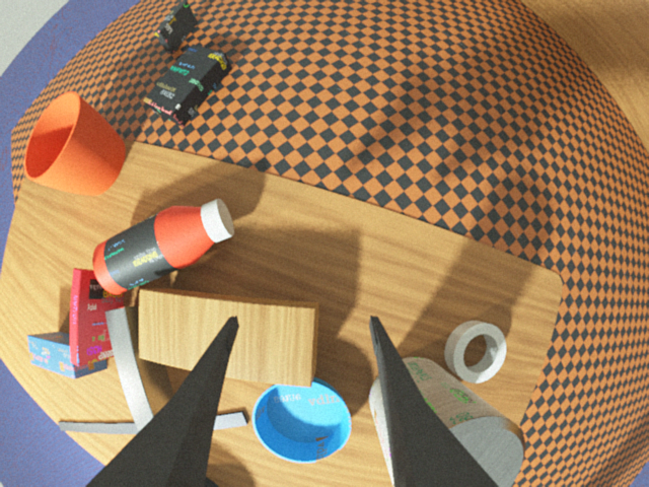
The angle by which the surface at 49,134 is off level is 88°.
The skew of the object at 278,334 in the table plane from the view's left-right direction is 3°.
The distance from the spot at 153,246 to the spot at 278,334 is 0.109 m.
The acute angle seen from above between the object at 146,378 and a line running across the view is 76°.
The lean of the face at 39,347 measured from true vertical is 90°.
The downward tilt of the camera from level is 82°.
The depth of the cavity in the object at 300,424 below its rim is 0.024 m.
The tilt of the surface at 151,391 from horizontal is 90°.
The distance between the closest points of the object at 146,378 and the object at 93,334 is 0.012 m.
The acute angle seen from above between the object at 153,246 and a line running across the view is 20°.
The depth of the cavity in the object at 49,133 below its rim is 0.076 m.
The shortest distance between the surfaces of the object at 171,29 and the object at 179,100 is 0.048 m.
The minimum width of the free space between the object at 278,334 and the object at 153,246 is 0.008 m.
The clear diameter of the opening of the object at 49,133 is 0.085 m.
